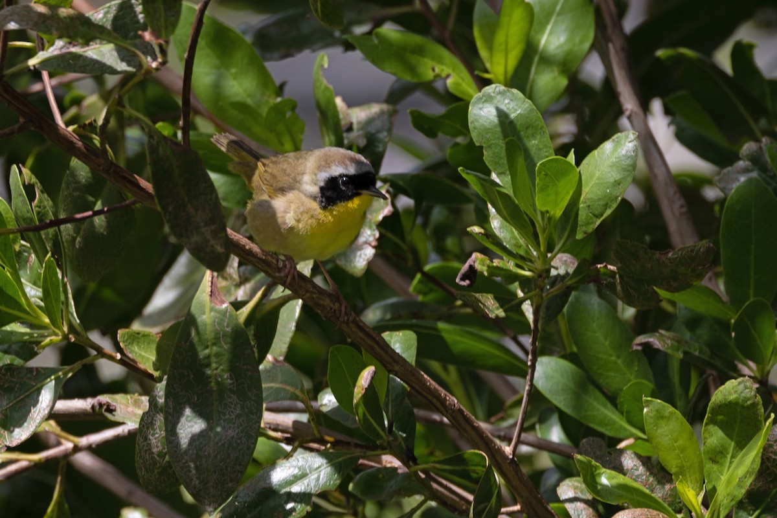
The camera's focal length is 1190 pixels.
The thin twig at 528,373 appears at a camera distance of 50 cm.
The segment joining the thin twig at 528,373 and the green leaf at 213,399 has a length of 13 cm.
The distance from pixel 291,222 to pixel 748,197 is 31 cm.
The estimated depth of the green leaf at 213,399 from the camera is 48 cm.
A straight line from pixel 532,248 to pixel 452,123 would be 14 cm long.
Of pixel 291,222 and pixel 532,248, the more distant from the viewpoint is pixel 291,222.
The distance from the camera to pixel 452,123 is 63 cm.
